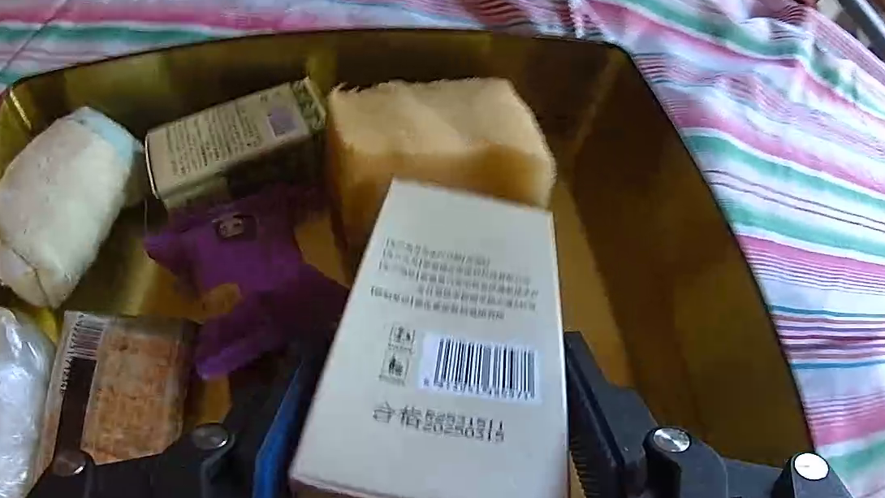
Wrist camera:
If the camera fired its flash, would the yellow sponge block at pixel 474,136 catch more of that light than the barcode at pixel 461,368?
No.
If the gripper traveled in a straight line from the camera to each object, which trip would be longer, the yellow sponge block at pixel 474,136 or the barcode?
The yellow sponge block.
